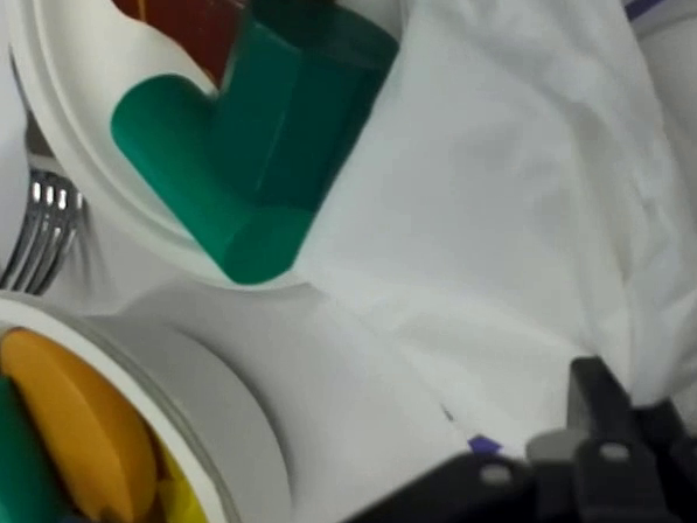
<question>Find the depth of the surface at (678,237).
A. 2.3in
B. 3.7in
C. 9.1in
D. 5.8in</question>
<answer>D</answer>
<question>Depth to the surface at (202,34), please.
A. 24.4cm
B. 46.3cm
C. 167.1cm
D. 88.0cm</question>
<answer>A</answer>
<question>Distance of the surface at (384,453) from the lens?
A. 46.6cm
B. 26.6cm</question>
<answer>B</answer>
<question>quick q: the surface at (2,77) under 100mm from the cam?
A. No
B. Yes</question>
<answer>A</answer>
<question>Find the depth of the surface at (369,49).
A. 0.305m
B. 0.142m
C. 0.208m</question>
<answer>C</answer>
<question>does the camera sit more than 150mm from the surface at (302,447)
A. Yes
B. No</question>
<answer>A</answer>
